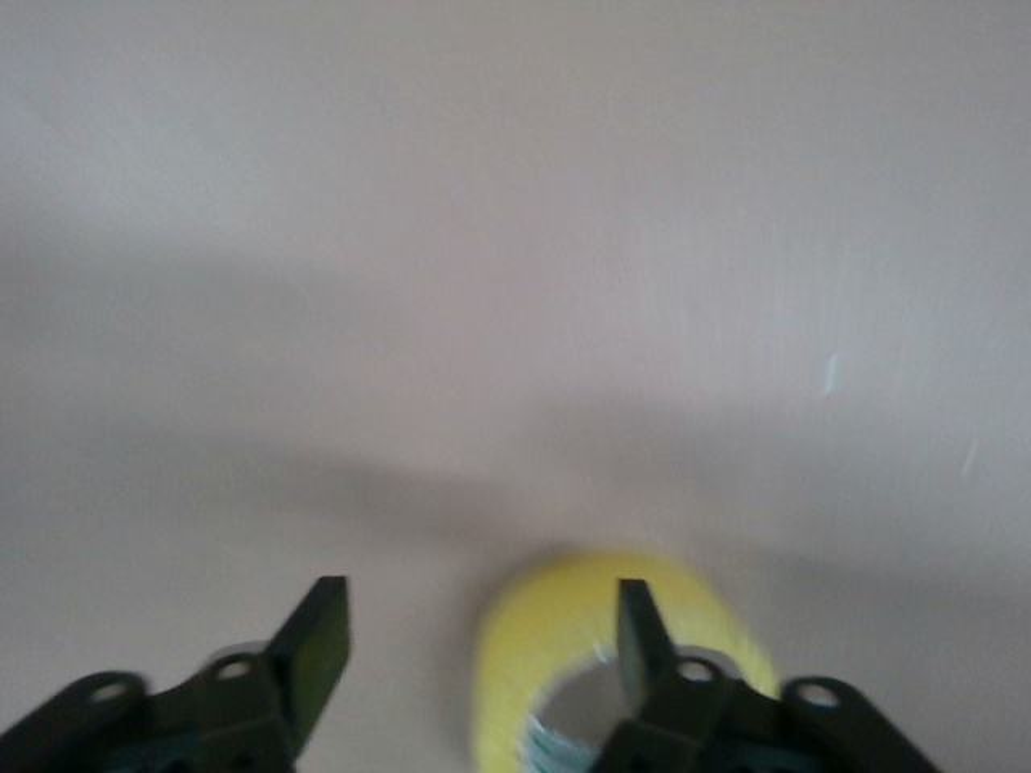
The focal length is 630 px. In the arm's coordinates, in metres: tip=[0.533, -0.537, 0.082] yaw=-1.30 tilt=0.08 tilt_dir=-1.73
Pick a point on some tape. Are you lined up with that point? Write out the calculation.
Tape: pixel (550, 627)
Where the gripper would land: (478, 523)
Offset right in the picture: about 0.024 m
Offset up in the picture: about -0.029 m
Picture right, in the arm's axes = (cos(yaw), sin(yaw)) = (cos(-1.30), sin(-1.30)) = (0.267, -0.964)
Picture up, in the arm's axes = (-sin(yaw), cos(yaw)) = (0.964, 0.267)
Move = offset right * picture right + offset up * picture up = 0.024 * (0.267, -0.964) + (-0.029) * (0.964, 0.267) = (-0.022, -0.031) m
Target = tip + move = (0.533, -0.537) + (-0.022, -0.031) = (0.511, -0.568) m
Length of the move = sqrt((-0.022)^2 + (-0.031)^2) = 0.038 m
Lined up (within 0.02 m)? 0.038 >= 0.02, so no
